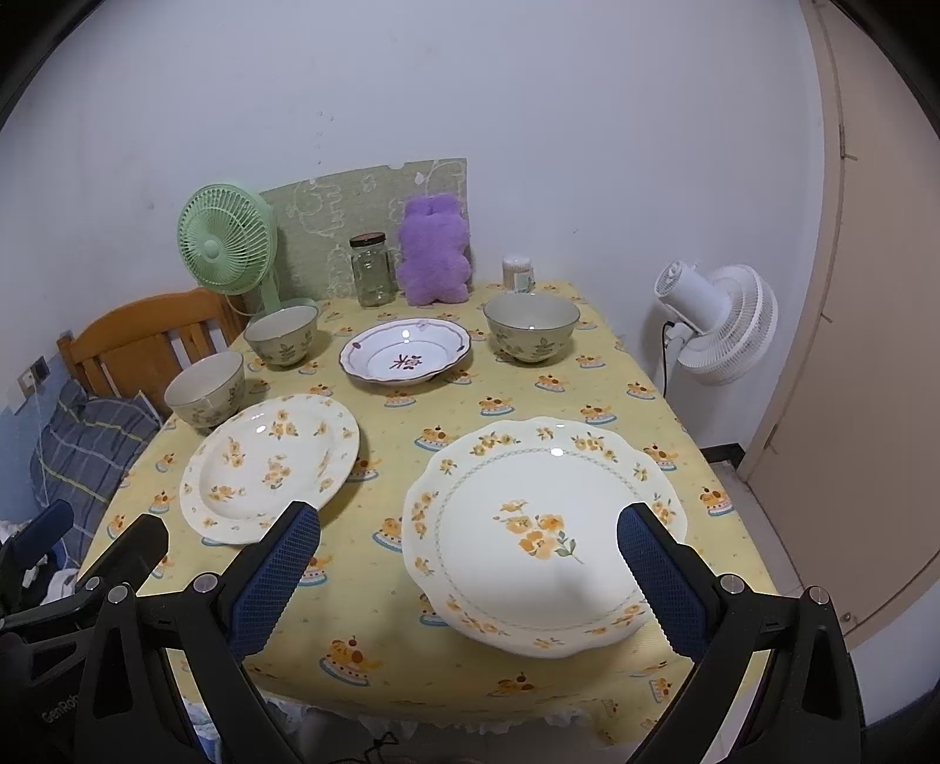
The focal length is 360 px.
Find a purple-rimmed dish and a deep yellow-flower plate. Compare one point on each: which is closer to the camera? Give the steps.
Purple-rimmed dish: pixel (406, 351), depth: about 51.2 cm
Deep yellow-flower plate: pixel (269, 468), depth: about 33.6 cm
Comparison: 33.6 < 51.2
Answer: deep yellow-flower plate
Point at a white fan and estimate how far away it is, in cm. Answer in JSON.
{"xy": [714, 314], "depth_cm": 59.6}
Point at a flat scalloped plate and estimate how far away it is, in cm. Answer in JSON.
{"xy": [544, 532], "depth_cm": 26.6}
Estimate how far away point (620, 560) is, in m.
0.235
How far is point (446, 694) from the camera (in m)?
0.172
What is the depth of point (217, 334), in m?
0.768
